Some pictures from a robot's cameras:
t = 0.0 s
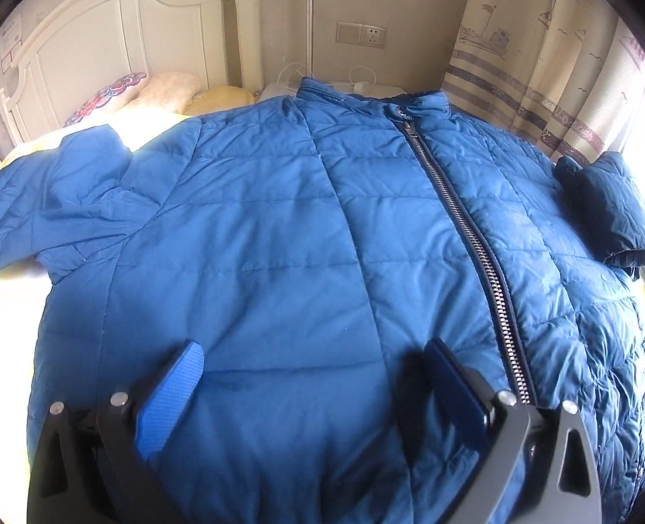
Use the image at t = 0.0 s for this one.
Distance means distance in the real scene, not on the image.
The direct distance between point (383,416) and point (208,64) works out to forty-one inches.
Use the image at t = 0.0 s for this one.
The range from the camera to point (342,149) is eight inches.
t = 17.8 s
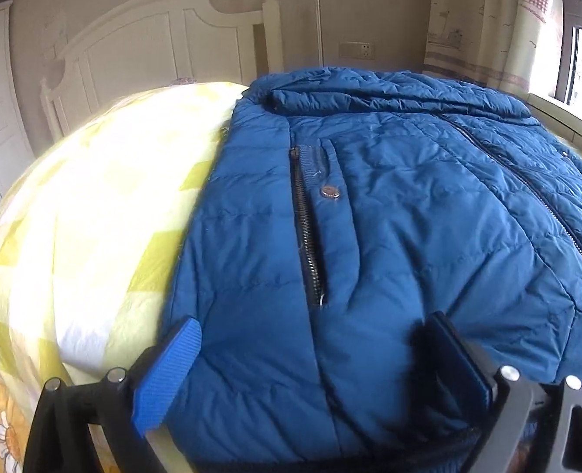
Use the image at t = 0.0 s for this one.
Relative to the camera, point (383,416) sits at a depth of three inches.
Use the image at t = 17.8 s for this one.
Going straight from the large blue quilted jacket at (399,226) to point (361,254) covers one inch.
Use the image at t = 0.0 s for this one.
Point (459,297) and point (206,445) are five inches apart.
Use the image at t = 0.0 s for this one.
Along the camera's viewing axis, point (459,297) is five inches out.
